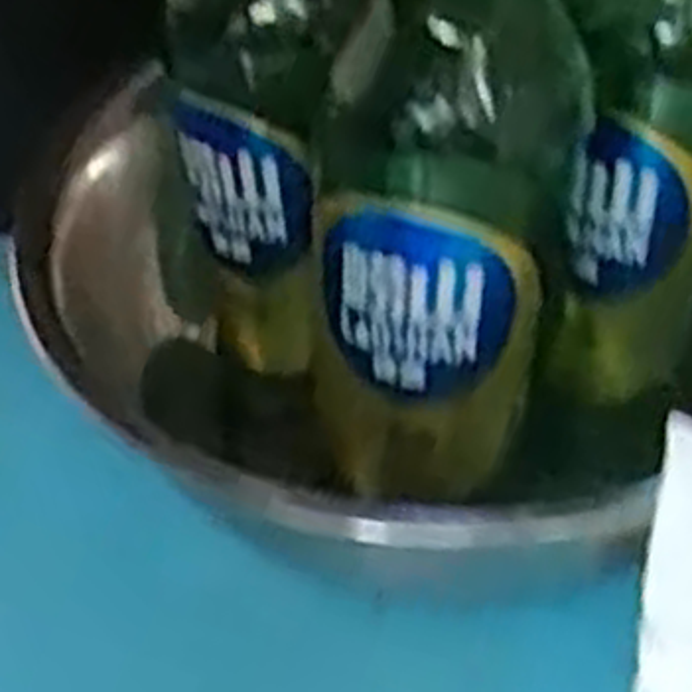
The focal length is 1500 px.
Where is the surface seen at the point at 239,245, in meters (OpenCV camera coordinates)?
(-0.030, -0.028, 0.432)

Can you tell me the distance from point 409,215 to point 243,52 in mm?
82

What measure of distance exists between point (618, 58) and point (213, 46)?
11.2 cm

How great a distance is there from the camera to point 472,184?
0.40m

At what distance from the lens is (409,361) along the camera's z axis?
380mm

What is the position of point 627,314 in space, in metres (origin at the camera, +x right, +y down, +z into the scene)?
(0.075, -0.008, 0.400)

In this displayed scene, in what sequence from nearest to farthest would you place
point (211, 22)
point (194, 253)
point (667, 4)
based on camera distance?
1. point (667, 4)
2. point (211, 22)
3. point (194, 253)

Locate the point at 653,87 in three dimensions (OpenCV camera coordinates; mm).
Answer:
(88, -73, 430)

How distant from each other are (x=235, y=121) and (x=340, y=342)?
6.6 centimetres

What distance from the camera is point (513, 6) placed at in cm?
36.1

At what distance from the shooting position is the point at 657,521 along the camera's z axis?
0.35 meters

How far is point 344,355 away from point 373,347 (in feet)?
0.04

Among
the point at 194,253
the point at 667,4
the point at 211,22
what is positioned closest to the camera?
the point at 667,4

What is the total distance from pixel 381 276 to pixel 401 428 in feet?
0.16

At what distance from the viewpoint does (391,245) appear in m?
0.36

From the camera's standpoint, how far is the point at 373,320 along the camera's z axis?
377mm

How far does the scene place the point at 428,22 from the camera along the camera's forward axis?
1.068ft

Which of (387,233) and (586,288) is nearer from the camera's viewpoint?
(387,233)

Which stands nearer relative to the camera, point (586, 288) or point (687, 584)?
point (687, 584)

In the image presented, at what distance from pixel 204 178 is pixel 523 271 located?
4.27 inches

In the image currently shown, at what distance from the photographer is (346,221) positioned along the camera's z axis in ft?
1.20

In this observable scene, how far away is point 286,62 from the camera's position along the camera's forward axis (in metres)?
0.40
